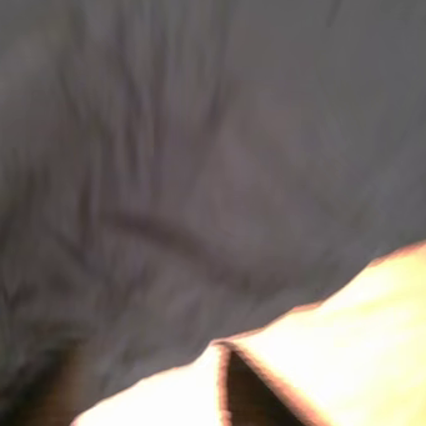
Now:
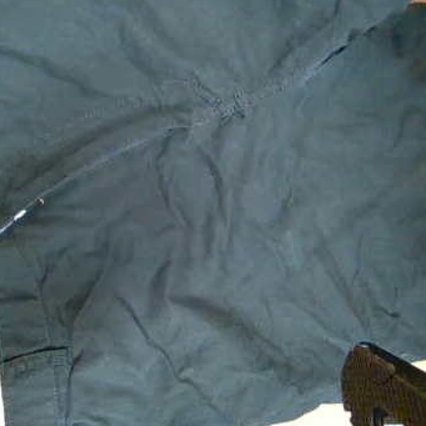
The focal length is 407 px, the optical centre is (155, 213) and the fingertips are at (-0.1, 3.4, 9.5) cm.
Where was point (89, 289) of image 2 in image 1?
[9, 224]
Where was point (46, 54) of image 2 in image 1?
out of view
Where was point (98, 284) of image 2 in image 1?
[17, 218]
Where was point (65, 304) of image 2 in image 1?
out of view
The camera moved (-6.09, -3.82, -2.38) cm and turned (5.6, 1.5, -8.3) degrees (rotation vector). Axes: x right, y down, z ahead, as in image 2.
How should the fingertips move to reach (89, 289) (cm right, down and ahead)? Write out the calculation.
Match in image 1: (9, 224)
Lens distortion: small
Without the rotation = (9, 224) rotated by (-5.6, -1.5, 8.3) degrees = (-7, 242)
Parallax in x = -7 - 89 = -96 px
Pixels from centre = -7 - 155 = -162 px
Depth = (focal length · move right - pixels from centre · move ahead) / parallax = (407 · (-6.09) - (-162) · (-2.38)) / (-96) = (-2478.63 - 385.56) / (-96) = -2864.19 / (-96) = 29.8 cm
Right of the camera = (x - centre x) · depth / focal length = (89 - 155) · 29.8 / 407 = -4.8 cm
Down from the camera = (y - centre y) · depth / focal length = (289 - 213) · 29.8 / 407 = 5.6 cm
From the fingertips = (right, down, depth) - fingertips = (-4.8, 5.6, 29.8) - (-0.1, 3.4, 9.5) = (-4.7, 2.2, 20.3) cm
Would closing now pinch that exact spot? no
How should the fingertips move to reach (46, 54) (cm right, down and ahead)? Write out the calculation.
Match in image 1: out of view, so can't triangulate
Estimated depth ≈ 27.3 cm
Right of the camera ≈ -7.4 cm
Down from the camera ≈ -10.8 cm
From the fingertips = (right, down, depth) - fingertips = (-7.4, -10.8, 27.3) - (-0.1, 3.4, 9.5) = (-7.3, -14.2, 17.8) cm
Would closing now pinch that exact spot? no
